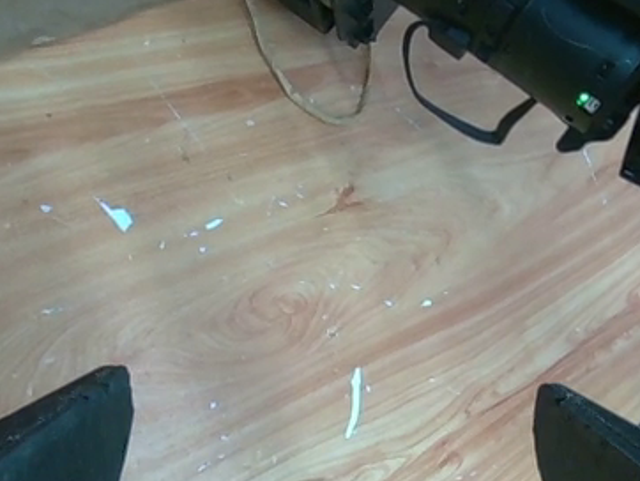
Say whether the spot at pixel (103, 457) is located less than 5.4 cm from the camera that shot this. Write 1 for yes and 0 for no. 0
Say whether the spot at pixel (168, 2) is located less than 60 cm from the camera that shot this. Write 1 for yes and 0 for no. 1
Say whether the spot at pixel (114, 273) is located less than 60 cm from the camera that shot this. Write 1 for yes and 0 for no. 1
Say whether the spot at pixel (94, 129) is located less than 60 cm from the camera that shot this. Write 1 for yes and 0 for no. 1
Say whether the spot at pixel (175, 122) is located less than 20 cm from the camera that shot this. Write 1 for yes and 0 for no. 0
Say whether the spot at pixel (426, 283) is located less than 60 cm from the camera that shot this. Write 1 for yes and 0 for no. 1
